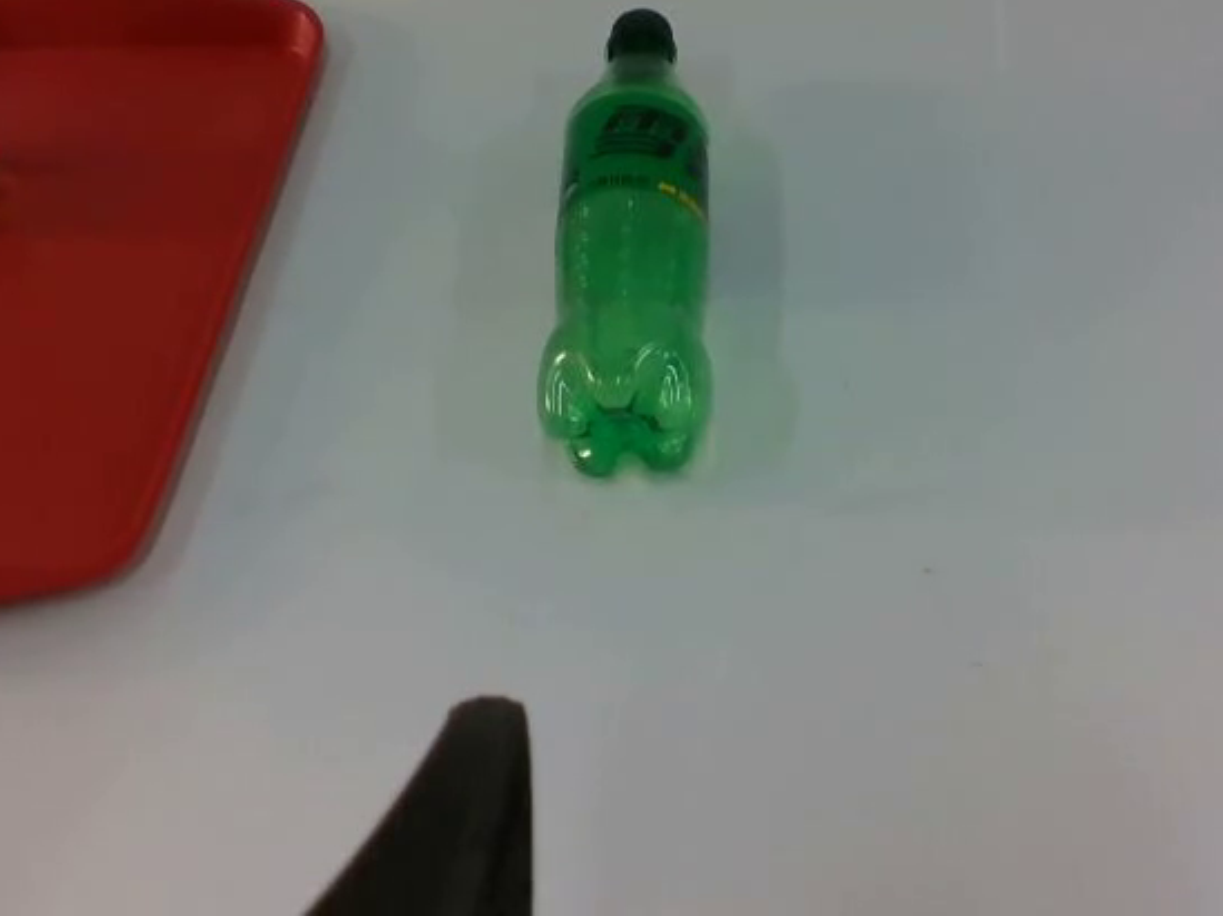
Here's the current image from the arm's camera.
1. Taking the tray located at (52, 324) as reference, does the bottle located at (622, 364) lie to the right or left of it in the picture?
right
2. one word, left or right: which side of the dark cap located at (638, 34) is the tray located at (52, 324) on in the picture?
left
3. Is the tray located at (52, 324) down or up from the dark cap located at (638, 34), going by the image?
down
